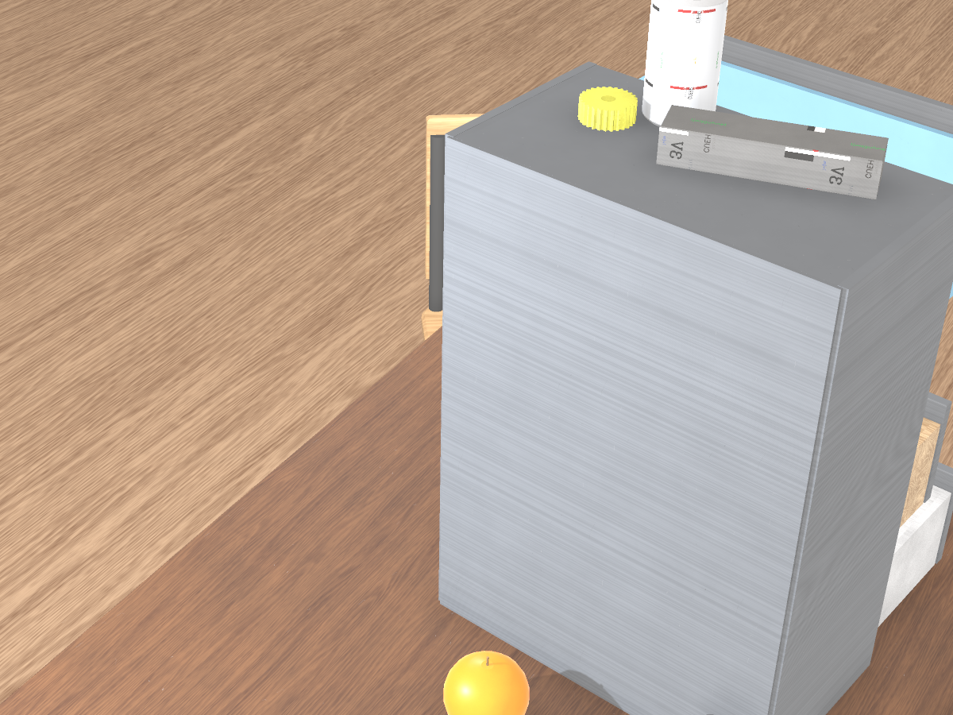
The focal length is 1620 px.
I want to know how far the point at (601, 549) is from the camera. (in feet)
5.0
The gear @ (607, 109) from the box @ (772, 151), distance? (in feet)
0.5
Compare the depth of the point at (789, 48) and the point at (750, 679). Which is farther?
point at (789, 48)
